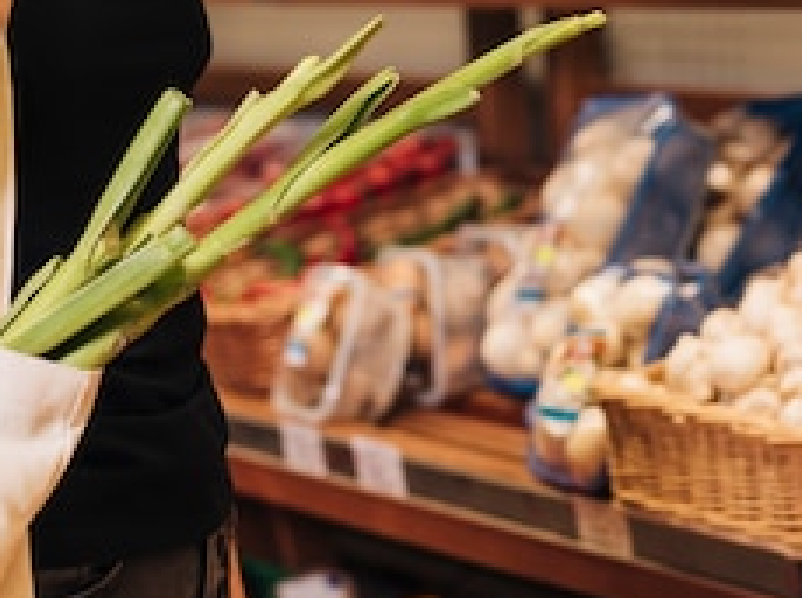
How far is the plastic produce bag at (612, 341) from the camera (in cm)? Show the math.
Edges: (680, 261), (548, 485)
True span ≈ 30.4 cm
Apparent span = √((680 − 548)² + (485 − 261)²) = 260 px
Focal length ≈ 2300 px
Depth = focal length × true span / apparent span = 2300 × 30.4 / 260 = 268.9 cm
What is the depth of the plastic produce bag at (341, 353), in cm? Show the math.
Edges: (338, 264), (338, 422)
True span ≈ 21.2 cm
Apparent span = 422 − 264 = 158 px
Depth = focal length × true span / apparent span = 2300 × 21.2 / 158 = 308.6 cm
